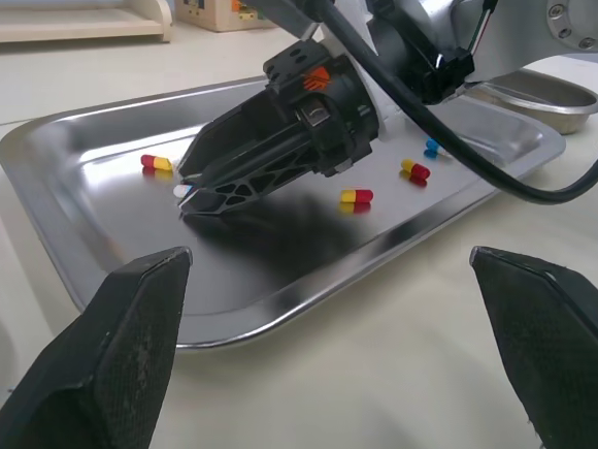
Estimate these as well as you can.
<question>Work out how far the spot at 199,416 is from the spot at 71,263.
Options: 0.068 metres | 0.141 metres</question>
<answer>0.068 metres</answer>
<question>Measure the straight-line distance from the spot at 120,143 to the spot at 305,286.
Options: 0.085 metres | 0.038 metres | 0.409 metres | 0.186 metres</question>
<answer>0.186 metres</answer>
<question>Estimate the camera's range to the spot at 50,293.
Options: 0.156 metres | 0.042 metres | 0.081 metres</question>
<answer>0.156 metres</answer>
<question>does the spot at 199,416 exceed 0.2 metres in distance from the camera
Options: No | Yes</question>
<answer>No</answer>
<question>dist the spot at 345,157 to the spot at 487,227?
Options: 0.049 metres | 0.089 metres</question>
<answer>0.089 metres</answer>
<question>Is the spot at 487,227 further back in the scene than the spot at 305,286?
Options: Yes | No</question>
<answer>Yes</answer>
